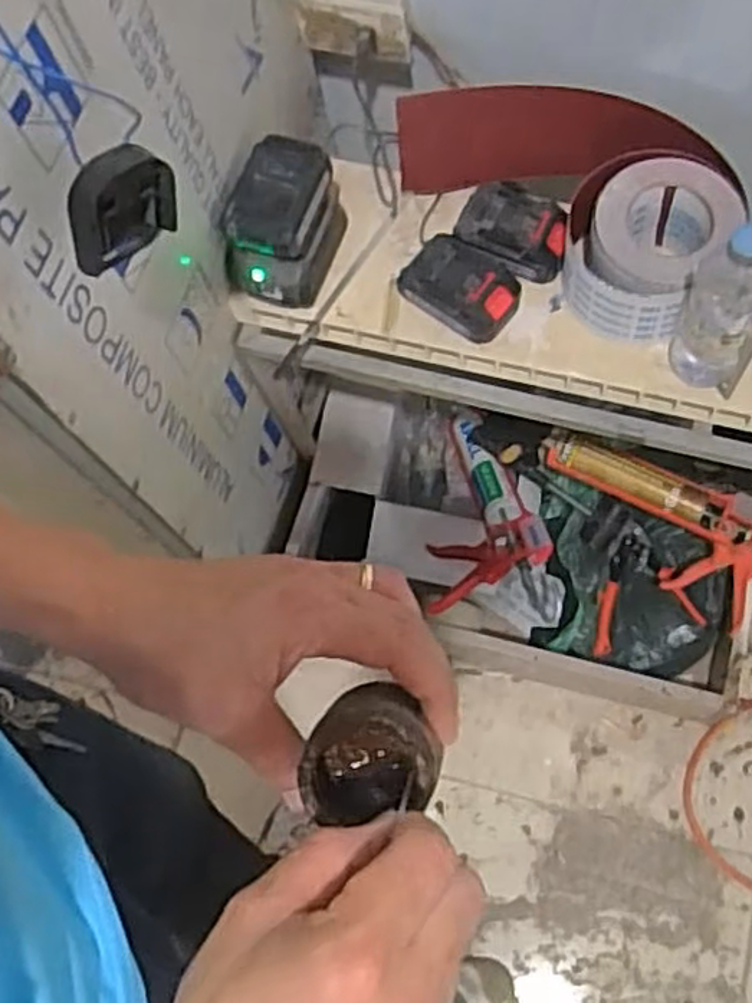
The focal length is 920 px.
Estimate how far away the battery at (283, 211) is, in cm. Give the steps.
Opposite edges: (285, 136), (286, 308)
True size ≈ 17.4 cm
Size in the image = √((286 - 285)² + (308 - 136)²) = 172 px
Distance = focal length · true size / size in the image = 920 · 17.4 / 172 = 93.1 cm
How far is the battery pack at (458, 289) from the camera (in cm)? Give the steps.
Opposite edges: (415, 255), (511, 319)
True size ≈ 11.7 cm
Size in the image = √((511 - 415)² + (319 - 255)²) = 115 px
Distance = focal length · true size / size in the image = 920 · 11.7 / 115 = 93.6 cm
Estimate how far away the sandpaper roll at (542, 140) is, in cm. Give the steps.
Opposite edges: (403, 191), (745, 193)
True size ≈ 35.3 cm
Size in the image = √((745 - 403)² + (193 - 191)²) = 342 px
Distance = focal length · true size / size in the image = 920 · 35.3 / 342 = 95.0 cm
